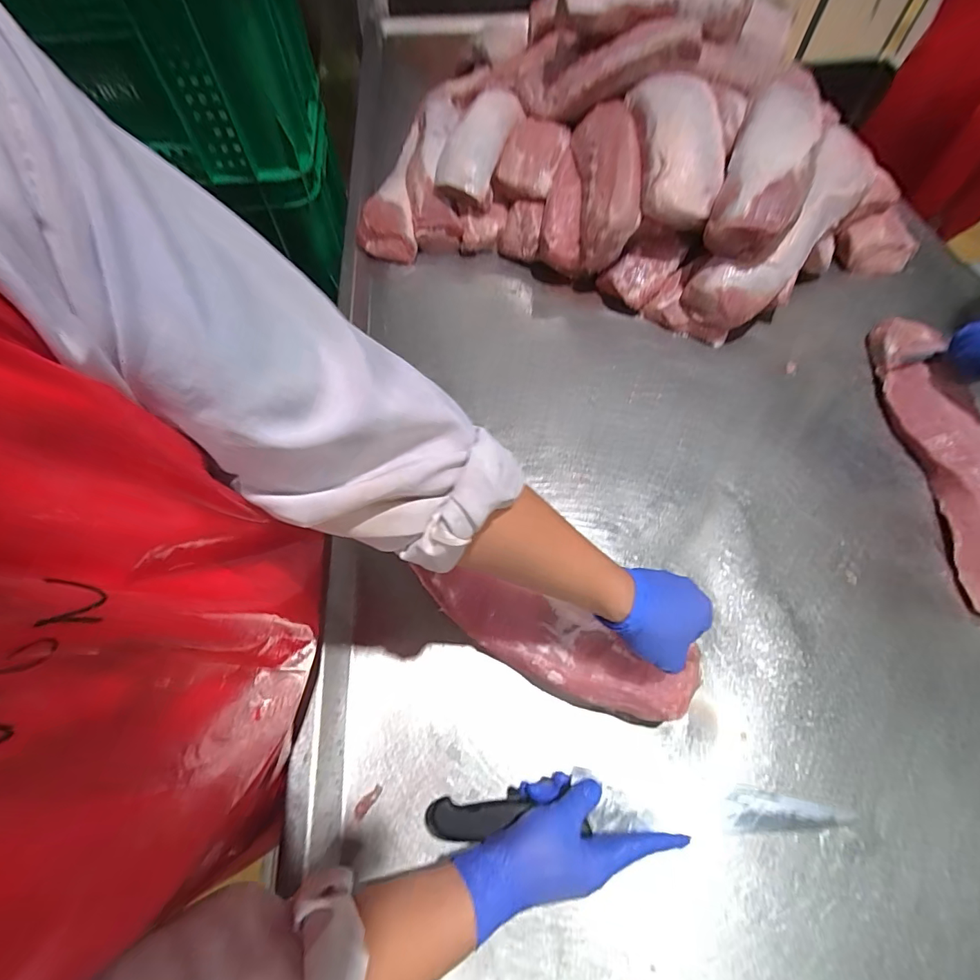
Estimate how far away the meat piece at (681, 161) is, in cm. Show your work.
Endpoints: (668, 73), (691, 231)
Actual size ~ 26.5 cm
Size in the image = sqrt((691 - 668)**2 + (231 - 73)**2) = 160 px
Focal length ~ 460 px
Distance = focal length * actual size / size in the image = 460 * 26.5 / 160 = 76.2 cm
